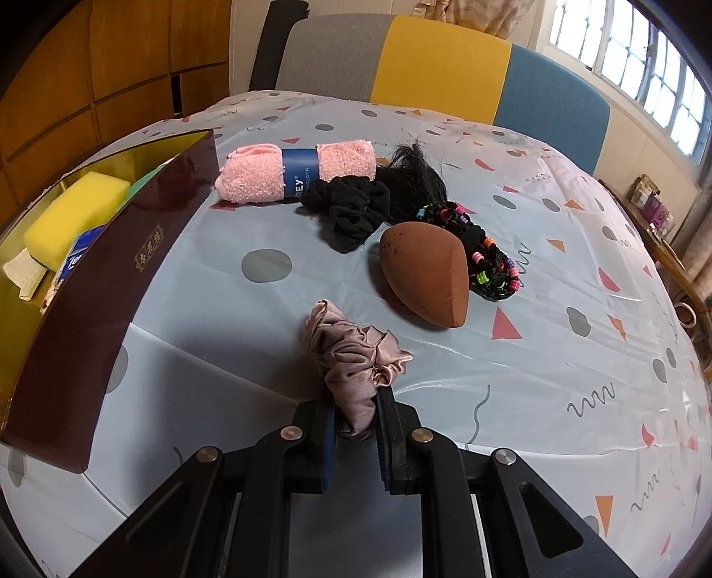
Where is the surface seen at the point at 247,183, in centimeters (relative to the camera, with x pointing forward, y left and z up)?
(17.2, 7.7, 9.1)

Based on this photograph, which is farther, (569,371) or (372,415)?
(569,371)

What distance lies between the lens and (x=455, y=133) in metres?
0.465

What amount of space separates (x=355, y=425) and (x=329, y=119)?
477 mm

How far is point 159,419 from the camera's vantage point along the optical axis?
94 mm

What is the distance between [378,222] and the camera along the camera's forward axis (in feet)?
0.562

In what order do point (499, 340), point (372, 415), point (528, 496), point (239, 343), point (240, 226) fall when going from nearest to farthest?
point (528, 496) → point (372, 415) → point (239, 343) → point (499, 340) → point (240, 226)

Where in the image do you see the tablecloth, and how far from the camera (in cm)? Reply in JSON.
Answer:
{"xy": [556, 378], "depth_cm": 13.7}

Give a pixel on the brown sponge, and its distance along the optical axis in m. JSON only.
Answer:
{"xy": [423, 276], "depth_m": 0.129}

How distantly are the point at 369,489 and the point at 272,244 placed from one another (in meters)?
0.151

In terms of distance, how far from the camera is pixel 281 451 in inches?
2.67

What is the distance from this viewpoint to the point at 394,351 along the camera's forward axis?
0.339 feet

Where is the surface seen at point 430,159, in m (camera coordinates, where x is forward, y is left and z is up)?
(0.319, -0.103, 0.203)

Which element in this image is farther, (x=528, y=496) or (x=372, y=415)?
(x=372, y=415)

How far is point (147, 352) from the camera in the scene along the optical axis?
111mm

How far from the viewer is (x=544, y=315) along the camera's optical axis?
0.168m

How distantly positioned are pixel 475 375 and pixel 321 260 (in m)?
0.112

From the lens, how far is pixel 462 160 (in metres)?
0.345

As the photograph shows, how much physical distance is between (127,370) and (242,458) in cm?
9.1
